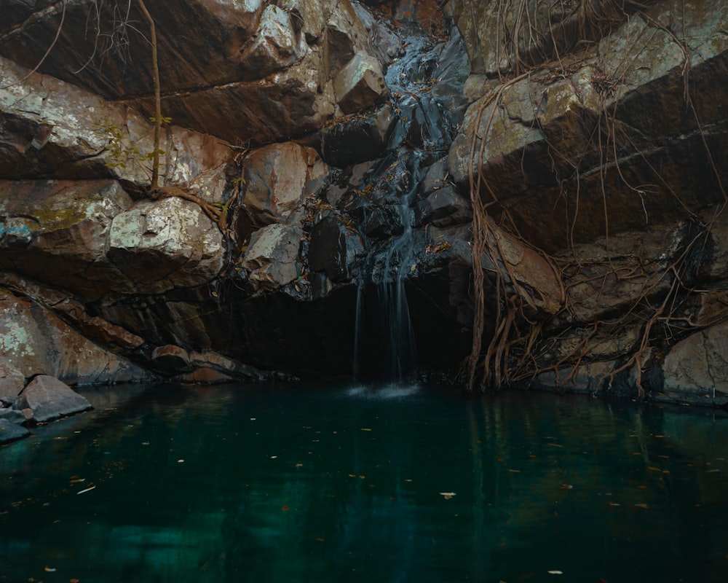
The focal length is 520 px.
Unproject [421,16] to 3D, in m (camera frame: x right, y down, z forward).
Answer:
(1.51, -7.16, 13.62)

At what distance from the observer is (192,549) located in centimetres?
284

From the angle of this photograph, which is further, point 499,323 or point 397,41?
point 397,41

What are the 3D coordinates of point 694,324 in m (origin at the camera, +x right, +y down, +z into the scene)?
(4.47, 0.45, 7.06)

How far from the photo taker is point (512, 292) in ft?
26.1

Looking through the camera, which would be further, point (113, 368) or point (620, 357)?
point (113, 368)

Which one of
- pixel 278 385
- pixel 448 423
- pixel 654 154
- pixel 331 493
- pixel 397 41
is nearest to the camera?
pixel 331 493

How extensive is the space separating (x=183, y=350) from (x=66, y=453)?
5059 mm

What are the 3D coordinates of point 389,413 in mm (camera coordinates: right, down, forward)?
(326, 1537, 6586)

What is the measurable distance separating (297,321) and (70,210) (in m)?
4.18

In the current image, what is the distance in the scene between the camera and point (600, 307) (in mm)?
8125

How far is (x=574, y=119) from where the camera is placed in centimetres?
754

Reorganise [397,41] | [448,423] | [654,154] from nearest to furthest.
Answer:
1. [448,423]
2. [654,154]
3. [397,41]

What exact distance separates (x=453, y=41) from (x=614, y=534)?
11.4m

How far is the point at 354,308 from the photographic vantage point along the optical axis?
8.63 metres

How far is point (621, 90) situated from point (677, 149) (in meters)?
1.15

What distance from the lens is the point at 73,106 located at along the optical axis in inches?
365

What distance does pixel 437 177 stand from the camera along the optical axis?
8.87m

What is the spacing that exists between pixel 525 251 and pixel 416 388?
2.87 meters

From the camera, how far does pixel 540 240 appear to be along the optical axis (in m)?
8.66

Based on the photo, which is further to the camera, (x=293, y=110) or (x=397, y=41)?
(x=397, y=41)

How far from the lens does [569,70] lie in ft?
26.2

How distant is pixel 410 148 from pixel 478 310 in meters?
3.86
